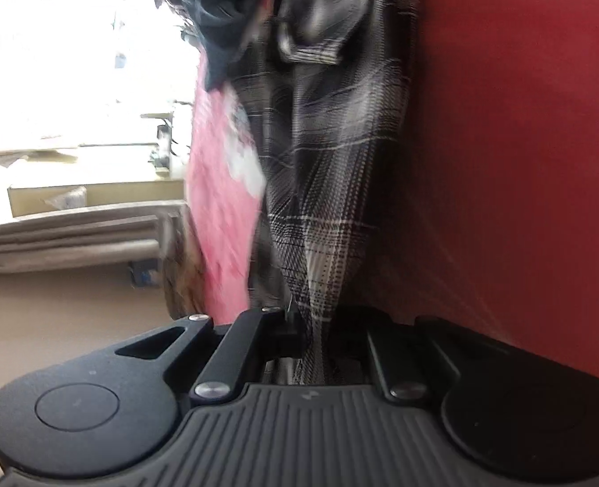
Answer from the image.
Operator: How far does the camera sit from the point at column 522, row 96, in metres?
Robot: ~0.069 metres
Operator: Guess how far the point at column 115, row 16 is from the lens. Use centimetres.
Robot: ~211.6 centimetres
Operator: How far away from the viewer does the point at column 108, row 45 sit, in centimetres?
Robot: ~225.3 centimetres
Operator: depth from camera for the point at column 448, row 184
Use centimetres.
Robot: ~10.0 centimetres
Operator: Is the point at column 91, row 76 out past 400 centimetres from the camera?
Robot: no
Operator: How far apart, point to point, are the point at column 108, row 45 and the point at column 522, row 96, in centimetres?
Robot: ~335.5 centimetres
